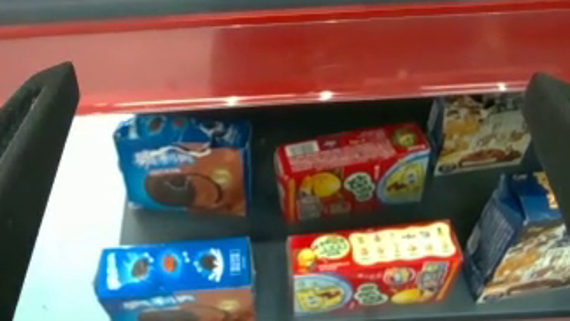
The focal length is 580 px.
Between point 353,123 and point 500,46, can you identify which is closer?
point 500,46

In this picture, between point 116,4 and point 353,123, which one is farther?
point 353,123

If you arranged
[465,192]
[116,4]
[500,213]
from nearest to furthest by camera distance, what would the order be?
[116,4] < [500,213] < [465,192]

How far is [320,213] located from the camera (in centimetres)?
62.1

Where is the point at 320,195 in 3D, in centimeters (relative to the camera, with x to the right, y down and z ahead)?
(3.6, 3.5, 59.9)

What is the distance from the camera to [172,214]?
0.638 m

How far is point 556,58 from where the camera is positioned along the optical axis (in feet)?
0.806

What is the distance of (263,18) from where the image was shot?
0.230 metres

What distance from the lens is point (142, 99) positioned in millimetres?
247

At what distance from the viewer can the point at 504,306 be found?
57.6 centimetres

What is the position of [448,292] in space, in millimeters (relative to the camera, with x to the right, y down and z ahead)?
(158, 127, 580)

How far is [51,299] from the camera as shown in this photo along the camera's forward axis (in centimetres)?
110.5

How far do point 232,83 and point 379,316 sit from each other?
0.389 metres

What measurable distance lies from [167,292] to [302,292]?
0.405ft

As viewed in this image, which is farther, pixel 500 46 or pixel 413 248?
pixel 413 248

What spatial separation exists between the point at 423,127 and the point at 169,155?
0.272 m

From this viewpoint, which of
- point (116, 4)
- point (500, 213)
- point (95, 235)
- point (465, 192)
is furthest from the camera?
point (95, 235)

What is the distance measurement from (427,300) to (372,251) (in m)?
0.094

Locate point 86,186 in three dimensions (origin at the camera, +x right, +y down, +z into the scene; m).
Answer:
(-0.435, 0.058, 1.255)

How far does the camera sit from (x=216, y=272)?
19.89 inches

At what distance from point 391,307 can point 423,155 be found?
0.151m

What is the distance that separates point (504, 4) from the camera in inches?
9.15

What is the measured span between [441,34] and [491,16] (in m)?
0.021
